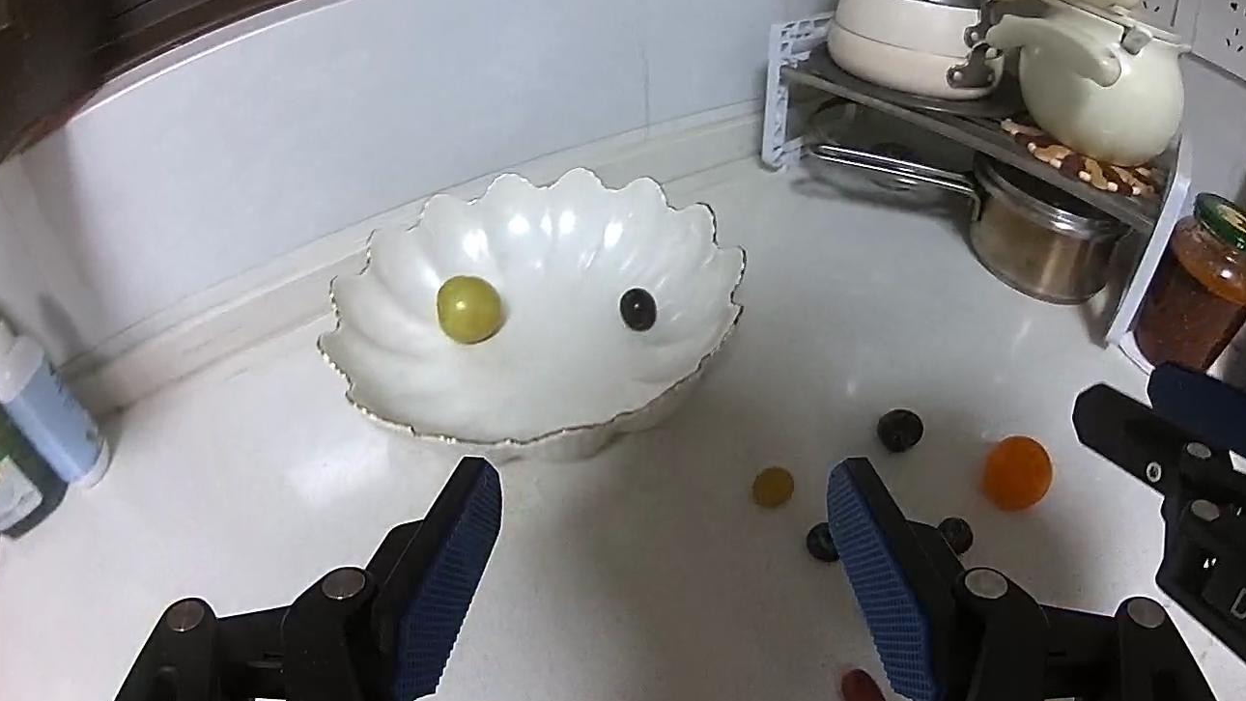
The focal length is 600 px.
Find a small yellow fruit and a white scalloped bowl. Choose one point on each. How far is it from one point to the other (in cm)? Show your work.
Small yellow fruit: at (468, 304), depth ≈ 39.3 cm
White scalloped bowl: at (565, 378), depth ≈ 39.2 cm
Gap across the image ≈ 8.4 cm
Depth gap = 39.3 − 39.2 = 0.1 cm
Distance = √(gap across the image² + depth gap²) = √(8.4² + 0.1²) = 8.4 cm
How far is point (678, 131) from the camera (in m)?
0.597
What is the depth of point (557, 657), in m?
0.254
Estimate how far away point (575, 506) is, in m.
0.324
